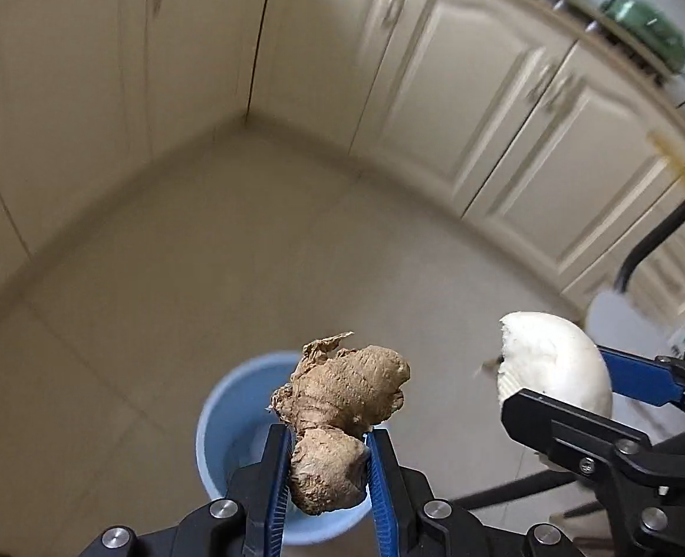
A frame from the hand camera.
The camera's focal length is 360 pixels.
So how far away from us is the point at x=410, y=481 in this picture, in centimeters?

8.4 centimeters

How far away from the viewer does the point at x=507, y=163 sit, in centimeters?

99.2 centimeters

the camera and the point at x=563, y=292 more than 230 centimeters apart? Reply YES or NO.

NO

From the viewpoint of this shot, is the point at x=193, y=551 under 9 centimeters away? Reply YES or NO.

YES

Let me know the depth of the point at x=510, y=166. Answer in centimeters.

99.3 centimeters

